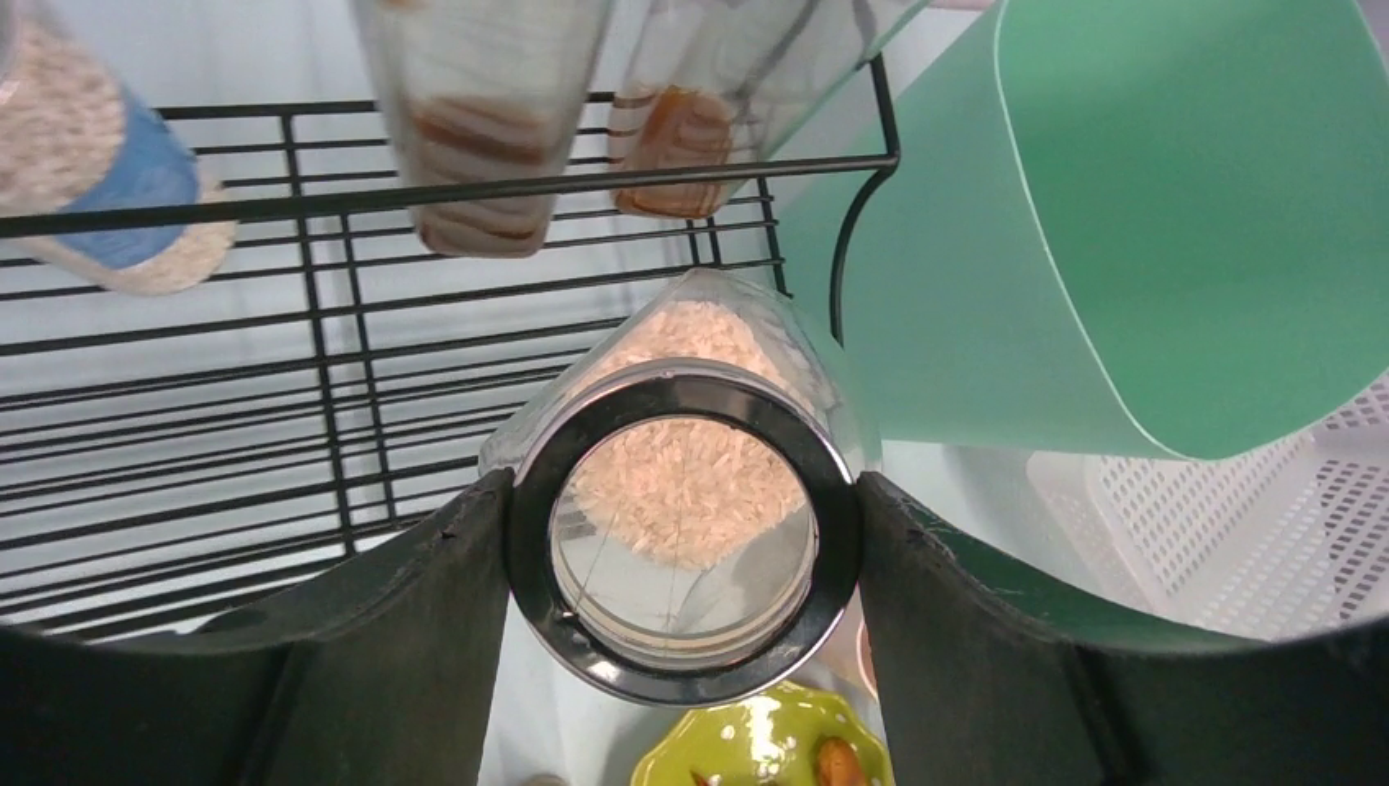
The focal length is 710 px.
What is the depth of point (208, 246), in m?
0.26
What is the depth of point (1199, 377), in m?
0.34
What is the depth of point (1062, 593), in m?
0.08
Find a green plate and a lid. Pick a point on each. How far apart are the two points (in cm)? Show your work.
Green plate: at (744, 744), depth ≈ 46.1 cm
Lid: at (682, 572), depth ≈ 14.2 cm
Difference in the image plane ≈ 19.7 cm
Depth difference = 46.1 - 14.2 = 31.9 cm
Straight-line distance = √(difference in the image plane² + depth difference²) = √(19.7² + 31.9²) = 37.5 cm
